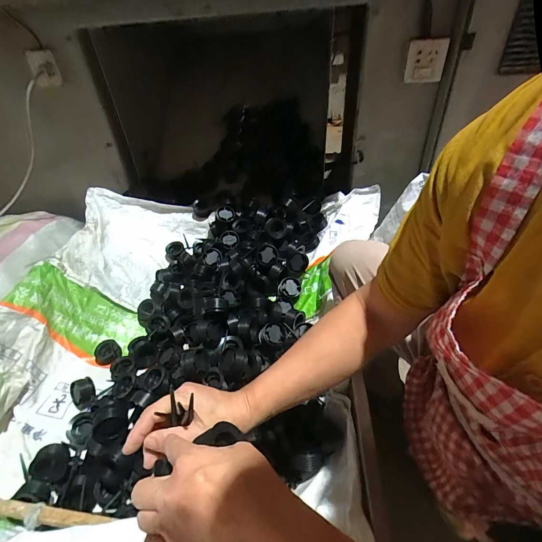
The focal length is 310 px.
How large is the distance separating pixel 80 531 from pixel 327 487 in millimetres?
332

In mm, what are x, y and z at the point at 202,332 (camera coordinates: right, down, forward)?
(-150, 135, 686)

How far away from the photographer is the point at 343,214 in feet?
2.852

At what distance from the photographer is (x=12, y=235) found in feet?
3.136

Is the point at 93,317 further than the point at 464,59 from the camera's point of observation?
Yes

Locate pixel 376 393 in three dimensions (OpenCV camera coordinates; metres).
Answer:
(0.234, 0.272, 0.695)

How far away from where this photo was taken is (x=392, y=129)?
85.5 centimetres

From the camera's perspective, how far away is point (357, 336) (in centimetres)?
36.4

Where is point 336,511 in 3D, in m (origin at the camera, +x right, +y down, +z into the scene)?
(0.088, 0.321, 0.418)

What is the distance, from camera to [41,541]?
315 millimetres

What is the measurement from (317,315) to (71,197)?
1208 millimetres

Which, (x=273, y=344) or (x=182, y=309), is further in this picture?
(x=182, y=309)

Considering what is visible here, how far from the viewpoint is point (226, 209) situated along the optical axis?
0.943 m

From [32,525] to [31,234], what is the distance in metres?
0.834

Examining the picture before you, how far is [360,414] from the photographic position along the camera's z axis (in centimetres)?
51.7

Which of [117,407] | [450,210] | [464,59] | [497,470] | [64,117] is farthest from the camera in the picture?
[64,117]

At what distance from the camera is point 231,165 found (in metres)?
0.951

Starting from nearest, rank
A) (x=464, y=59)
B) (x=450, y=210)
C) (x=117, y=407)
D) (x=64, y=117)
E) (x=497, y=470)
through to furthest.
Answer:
1. (x=450, y=210)
2. (x=497, y=470)
3. (x=117, y=407)
4. (x=464, y=59)
5. (x=64, y=117)

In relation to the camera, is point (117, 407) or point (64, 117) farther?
point (64, 117)

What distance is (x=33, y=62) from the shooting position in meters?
0.857

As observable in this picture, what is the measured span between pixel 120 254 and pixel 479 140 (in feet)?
2.999

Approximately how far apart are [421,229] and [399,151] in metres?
0.723
